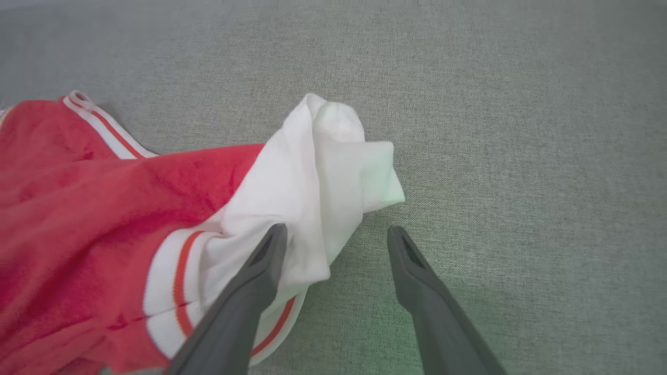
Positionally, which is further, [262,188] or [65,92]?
[65,92]

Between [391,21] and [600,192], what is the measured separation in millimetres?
187

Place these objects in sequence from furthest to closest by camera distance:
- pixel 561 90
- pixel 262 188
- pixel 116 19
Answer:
pixel 116 19 → pixel 561 90 → pixel 262 188

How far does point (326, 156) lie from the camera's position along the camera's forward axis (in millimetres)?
116

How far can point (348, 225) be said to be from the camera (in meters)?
0.112

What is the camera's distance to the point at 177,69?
196mm

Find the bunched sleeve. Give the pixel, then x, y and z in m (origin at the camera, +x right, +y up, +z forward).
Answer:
(323, 166), at (-0.004, 0.009, 0.114)

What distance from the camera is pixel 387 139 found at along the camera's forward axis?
0.159 m

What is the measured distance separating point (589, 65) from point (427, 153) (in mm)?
155

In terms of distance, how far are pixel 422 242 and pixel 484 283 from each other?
0.035 m

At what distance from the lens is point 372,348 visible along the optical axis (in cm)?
12.1

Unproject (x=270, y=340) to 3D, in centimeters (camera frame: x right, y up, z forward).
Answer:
(-2.9, -7.1, 11.7)

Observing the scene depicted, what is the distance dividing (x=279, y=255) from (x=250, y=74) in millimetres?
149

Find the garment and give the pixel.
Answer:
(78, 208)

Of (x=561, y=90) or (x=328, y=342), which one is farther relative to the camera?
(x=561, y=90)

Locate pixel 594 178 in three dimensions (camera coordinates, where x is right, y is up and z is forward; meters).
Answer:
(0.153, 0.004, 0.145)

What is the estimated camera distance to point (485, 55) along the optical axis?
0.187m

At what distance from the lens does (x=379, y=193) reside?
11.7 centimetres

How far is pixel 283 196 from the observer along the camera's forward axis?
0.111 m
